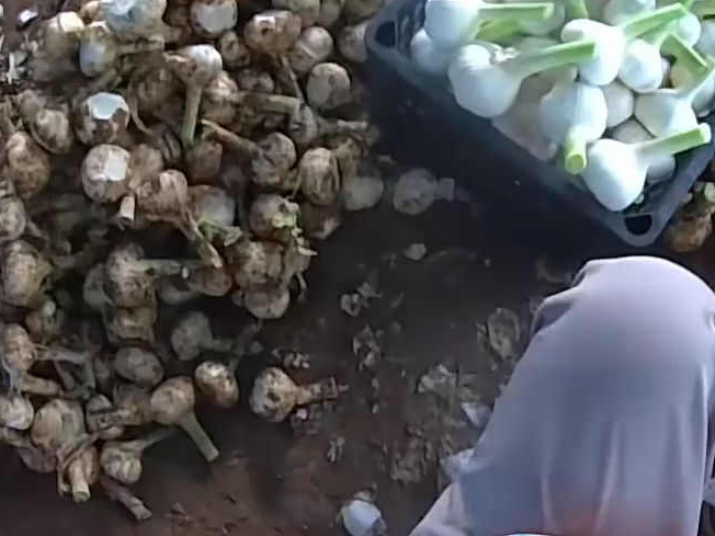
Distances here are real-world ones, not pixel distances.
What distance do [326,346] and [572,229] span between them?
1.014 ft

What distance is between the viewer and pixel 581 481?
320 millimetres

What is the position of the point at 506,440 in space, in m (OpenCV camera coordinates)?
(0.080, 0.094, 0.353)

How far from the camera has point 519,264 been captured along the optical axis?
29.24 inches

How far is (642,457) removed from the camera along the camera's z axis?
0.311 meters

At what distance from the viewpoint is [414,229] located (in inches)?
30.68

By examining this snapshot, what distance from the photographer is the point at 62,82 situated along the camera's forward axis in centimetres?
66.3

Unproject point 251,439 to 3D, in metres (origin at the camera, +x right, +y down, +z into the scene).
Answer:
(-0.125, 0.190, 0.744)

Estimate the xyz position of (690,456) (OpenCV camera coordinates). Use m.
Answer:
(0.173, 0.101, 0.316)

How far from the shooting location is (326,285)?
78.4 cm

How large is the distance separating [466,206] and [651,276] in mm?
450

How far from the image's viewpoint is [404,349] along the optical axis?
0.749 m

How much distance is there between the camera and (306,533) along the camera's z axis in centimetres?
70.8

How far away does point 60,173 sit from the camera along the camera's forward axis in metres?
0.674
